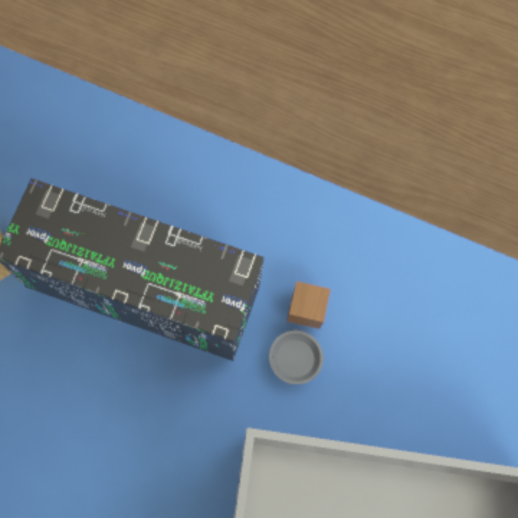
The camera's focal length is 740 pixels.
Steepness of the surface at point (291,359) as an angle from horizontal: 0 degrees
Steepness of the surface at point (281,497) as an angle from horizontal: 0 degrees
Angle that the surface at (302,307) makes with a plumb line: 90 degrees
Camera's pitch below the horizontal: 73 degrees
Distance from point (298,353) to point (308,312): 1.9 inches
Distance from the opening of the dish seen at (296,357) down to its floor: 0.4 inches
